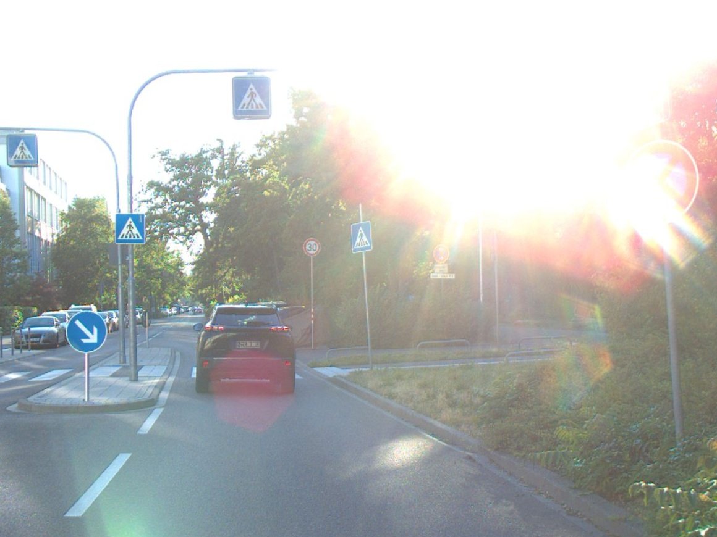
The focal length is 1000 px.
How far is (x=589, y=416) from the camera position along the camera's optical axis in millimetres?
9000

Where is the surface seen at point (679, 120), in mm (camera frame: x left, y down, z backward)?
(-13423, -5888, -42365)

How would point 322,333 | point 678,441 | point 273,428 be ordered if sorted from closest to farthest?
point 678,441 < point 273,428 < point 322,333

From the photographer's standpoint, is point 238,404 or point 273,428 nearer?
point 273,428

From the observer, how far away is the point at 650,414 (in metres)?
8.87

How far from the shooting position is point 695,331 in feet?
42.0

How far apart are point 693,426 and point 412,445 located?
10.9 ft

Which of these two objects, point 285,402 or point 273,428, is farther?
point 285,402

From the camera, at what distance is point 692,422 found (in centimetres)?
800

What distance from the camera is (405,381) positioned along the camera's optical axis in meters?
17.8

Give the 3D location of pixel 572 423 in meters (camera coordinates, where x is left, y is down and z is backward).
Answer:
(-1.68, 1.16, -7.88)

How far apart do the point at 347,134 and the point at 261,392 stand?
66.3 ft

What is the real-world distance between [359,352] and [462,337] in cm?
317

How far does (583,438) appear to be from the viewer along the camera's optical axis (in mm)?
7615

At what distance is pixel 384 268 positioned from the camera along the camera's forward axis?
4314cm

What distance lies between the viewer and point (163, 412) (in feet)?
44.5

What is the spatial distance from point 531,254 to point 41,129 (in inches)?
1555

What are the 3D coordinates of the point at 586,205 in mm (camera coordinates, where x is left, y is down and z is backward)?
(-11282, -2946, -50010)

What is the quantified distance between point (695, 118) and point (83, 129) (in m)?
22.6

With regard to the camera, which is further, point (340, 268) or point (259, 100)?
point (340, 268)

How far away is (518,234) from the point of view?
60.4 m

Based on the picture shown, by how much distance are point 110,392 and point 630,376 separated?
907 cm

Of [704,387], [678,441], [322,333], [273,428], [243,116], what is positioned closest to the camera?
[678,441]
